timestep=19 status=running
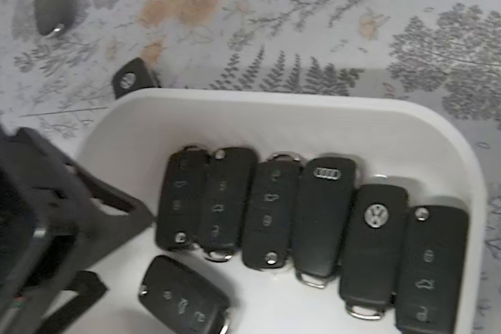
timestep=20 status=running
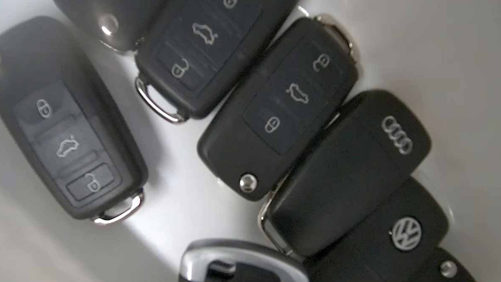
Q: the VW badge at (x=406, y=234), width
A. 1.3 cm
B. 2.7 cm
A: A. 1.3 cm
